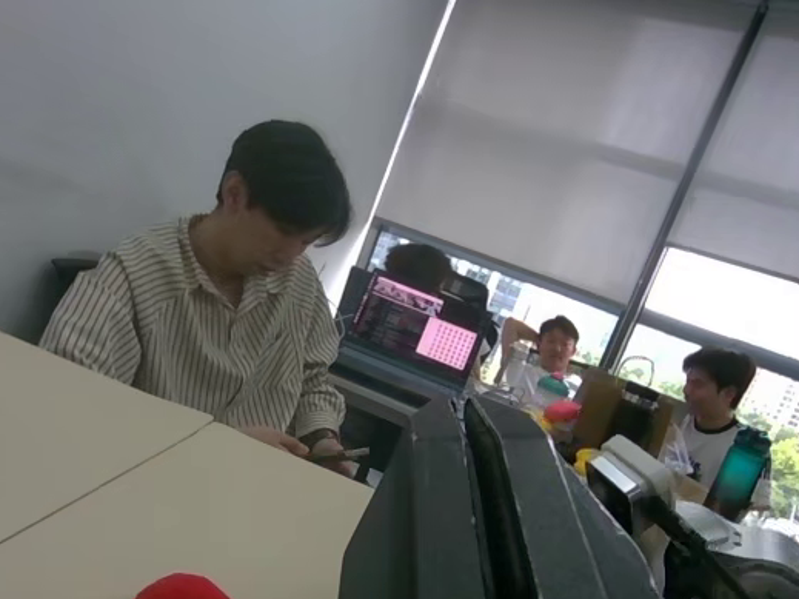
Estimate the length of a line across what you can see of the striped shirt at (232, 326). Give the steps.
Physical span ≈ 44.0 cm
Opposite edges: (90, 271), (328, 364)
Span in the image = √((328 - 90)² + (364 - 271)²) = 256 px
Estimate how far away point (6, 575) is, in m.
0.373
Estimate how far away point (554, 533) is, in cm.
6.3
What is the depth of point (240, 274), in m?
1.008
